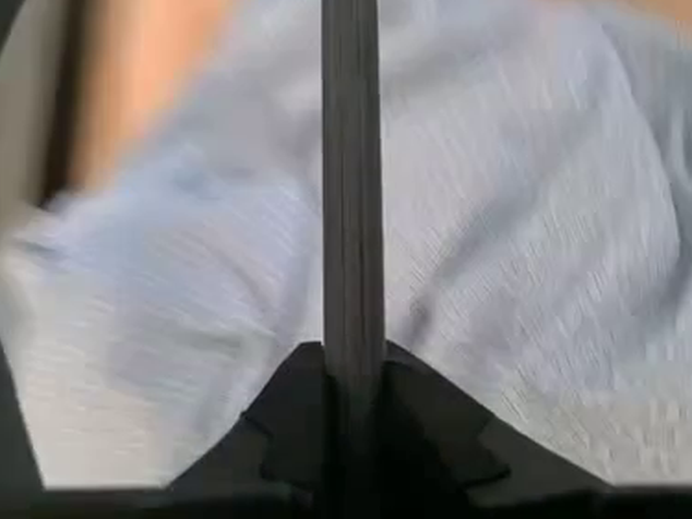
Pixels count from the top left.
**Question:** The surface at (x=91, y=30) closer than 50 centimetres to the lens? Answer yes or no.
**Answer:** Yes

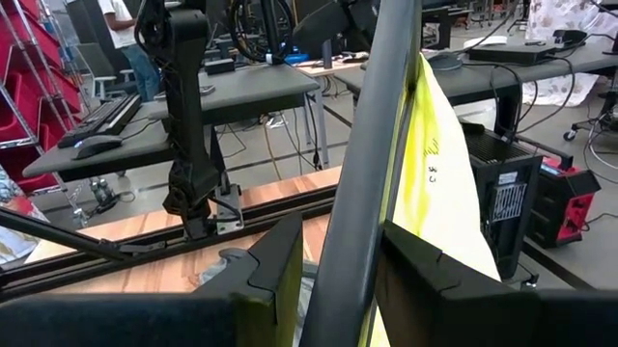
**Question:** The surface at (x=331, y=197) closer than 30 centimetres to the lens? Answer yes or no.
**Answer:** No

